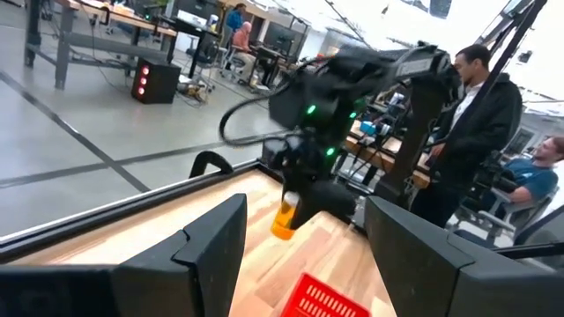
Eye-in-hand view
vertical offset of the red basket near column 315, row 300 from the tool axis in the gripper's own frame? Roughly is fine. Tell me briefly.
Shift 28 cm down.
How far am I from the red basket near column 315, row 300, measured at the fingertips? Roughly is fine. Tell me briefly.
Close to 36 cm.
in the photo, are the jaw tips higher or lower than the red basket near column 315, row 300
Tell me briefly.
In the photo, the jaw tips appear higher than the red basket near column 315, row 300.
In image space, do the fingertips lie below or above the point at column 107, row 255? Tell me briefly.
The fingertips appear above the point at column 107, row 255 in the picture.
